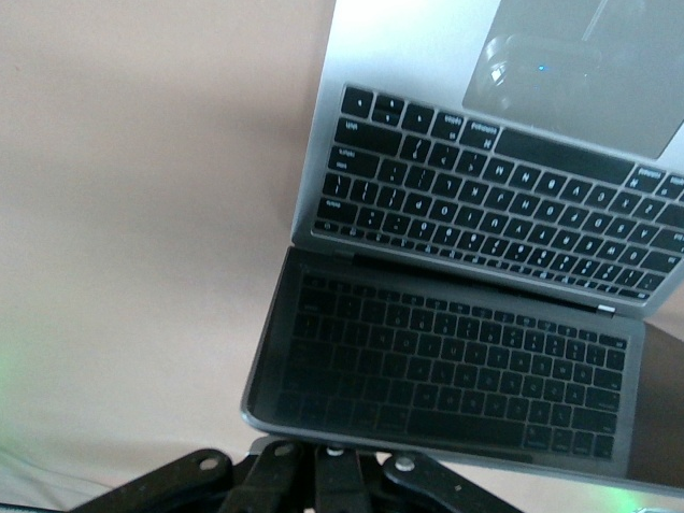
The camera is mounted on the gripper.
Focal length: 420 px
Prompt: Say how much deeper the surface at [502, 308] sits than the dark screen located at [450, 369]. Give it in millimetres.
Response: 55 millimetres

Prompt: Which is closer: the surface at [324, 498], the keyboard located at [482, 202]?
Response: the surface at [324, 498]

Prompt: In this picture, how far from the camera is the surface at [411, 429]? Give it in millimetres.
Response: 226 millimetres

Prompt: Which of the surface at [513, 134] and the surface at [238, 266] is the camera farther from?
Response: the surface at [238, 266]

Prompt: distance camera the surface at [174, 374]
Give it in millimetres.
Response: 396 millimetres

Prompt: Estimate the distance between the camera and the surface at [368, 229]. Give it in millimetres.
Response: 304 millimetres

